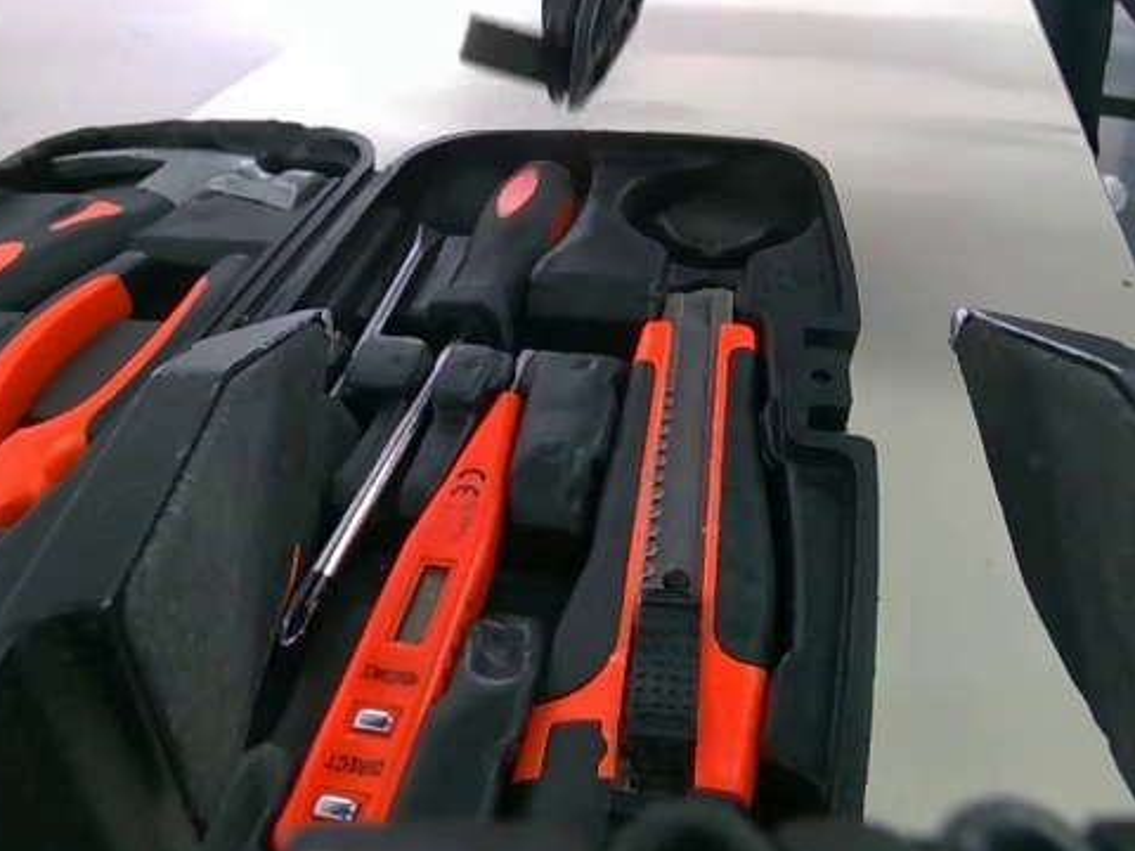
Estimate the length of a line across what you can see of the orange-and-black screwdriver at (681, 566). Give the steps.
Real size ≈ 3.5 cm
Opposite edges: (591, 544), (775, 590)
Apparent size = √((775 − 591)² + (590 − 544)²) = 190 px
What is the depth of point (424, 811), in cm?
13.6
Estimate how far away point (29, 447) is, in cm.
20.2
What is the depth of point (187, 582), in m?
0.07
